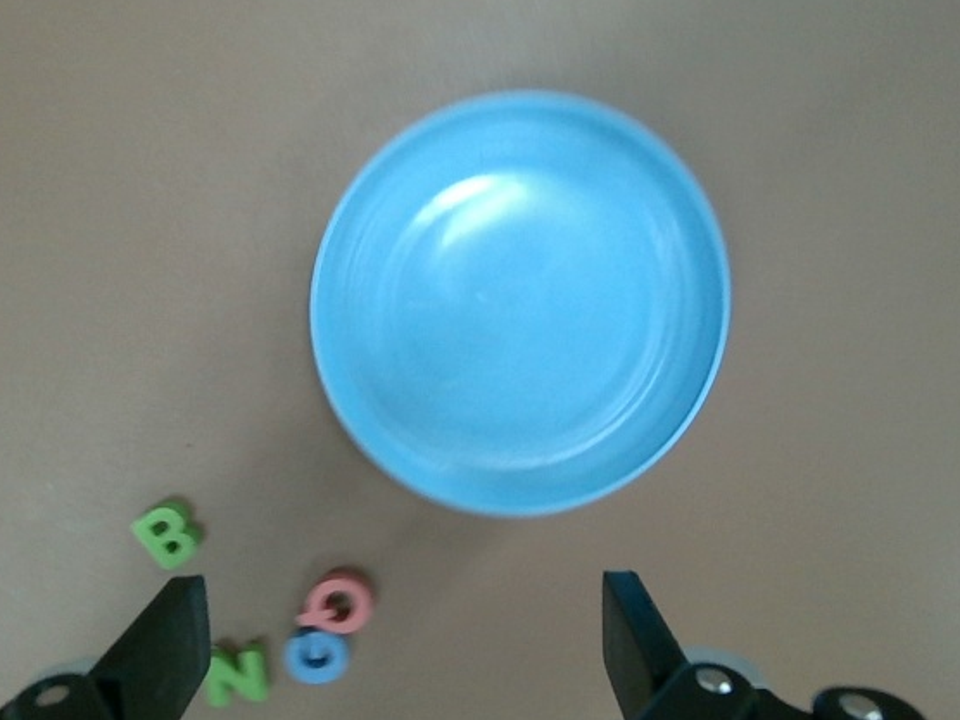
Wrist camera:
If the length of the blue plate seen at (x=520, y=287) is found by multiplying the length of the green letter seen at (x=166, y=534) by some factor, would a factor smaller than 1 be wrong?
yes
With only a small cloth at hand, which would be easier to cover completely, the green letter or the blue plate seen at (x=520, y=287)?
the green letter
